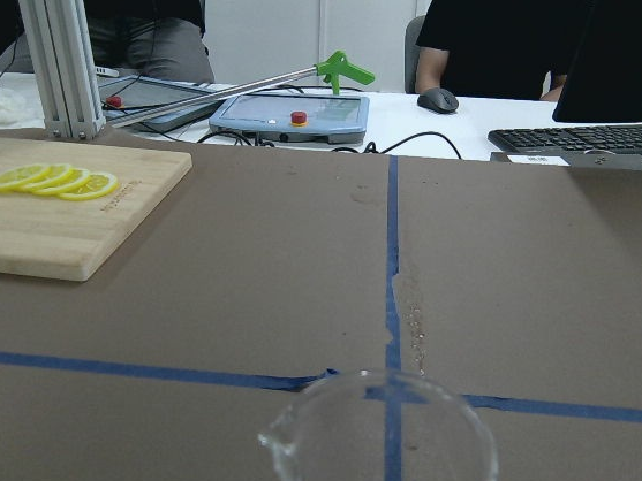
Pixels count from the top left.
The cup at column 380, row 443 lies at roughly 11 inches from the camera.
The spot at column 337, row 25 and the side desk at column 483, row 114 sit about 56 inches from each other.
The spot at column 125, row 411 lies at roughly 12 inches from the camera.
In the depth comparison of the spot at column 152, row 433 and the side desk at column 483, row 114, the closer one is the spot at column 152, row 433.
